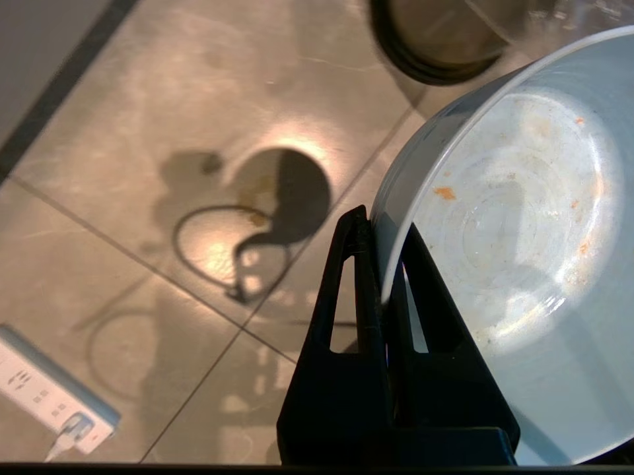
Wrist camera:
### Find the distance between pixel x=202, y=448 and the white power strip at x=36, y=389. [mm] Leave out the unit.
240

### So how far away from us is the white power strip at x=36, y=389 in this picture? [mm] Leave out the unit.
585

### Compute the depth of pixel x=112, y=442 in camera coordinates. [mm] Leave out the unit.
628

### Pixel x=23, y=87 or pixel x=174, y=168, farther from camera?
pixel x=174, y=168

